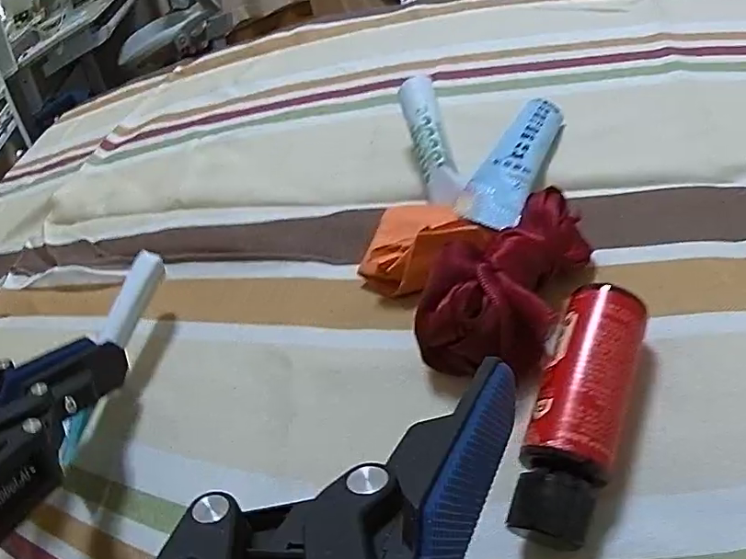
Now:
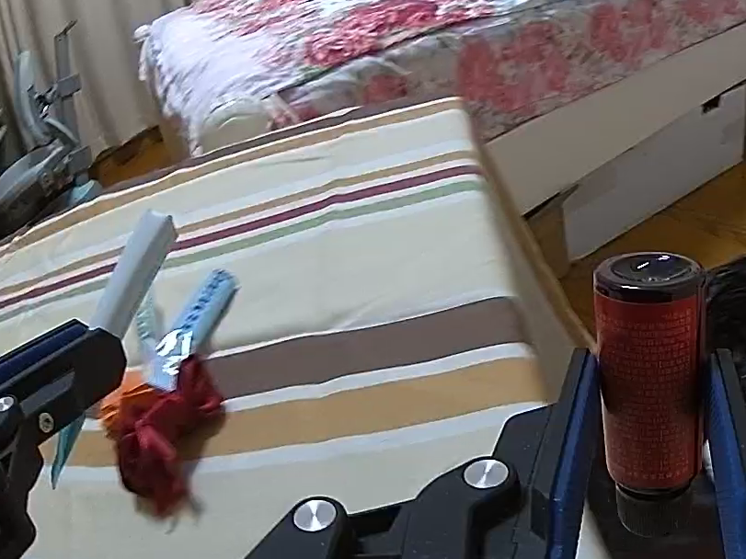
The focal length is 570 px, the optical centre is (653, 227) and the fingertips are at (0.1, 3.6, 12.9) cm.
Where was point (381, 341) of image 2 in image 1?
out of view
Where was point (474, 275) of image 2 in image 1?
out of view
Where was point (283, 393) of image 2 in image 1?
[684, 248]
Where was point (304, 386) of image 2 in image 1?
[714, 243]
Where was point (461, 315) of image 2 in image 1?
out of view
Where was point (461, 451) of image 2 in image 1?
out of view
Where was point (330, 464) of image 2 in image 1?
out of view
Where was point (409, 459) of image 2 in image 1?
out of view
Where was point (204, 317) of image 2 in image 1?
[536, 149]
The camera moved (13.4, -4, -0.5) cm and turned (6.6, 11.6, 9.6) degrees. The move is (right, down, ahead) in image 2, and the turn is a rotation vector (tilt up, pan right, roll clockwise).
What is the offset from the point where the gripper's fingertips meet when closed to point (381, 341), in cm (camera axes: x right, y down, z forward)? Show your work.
Match in image 1: out of view, so can't triangulate
Estimated depth ≈ 22.7 cm
Right of the camera ≈ -12.0 cm
Down from the camera ≈ 5.0 cm
From the fingertips = (right, down, depth) − fingertips = (-12.0, 5.0, 22.7) − (0.1, 3.6, 12.9) = (-12.1, 1.4, 9.8) cm
Between the fingers? no
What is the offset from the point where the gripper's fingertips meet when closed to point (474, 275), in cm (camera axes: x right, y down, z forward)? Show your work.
Match in image 1: out of view, so can't triangulate
Estimated depth ≈ 26.2 cm
Right of the camera ≈ -8.6 cm
Down from the camera ≈ 2.3 cm
From the fingertips = (right, down, depth) − fingertips = (-8.6, 2.3, 26.2) − (0.1, 3.6, 12.9) = (-8.7, -1.3, 13.3) cm
Between the fingers? no
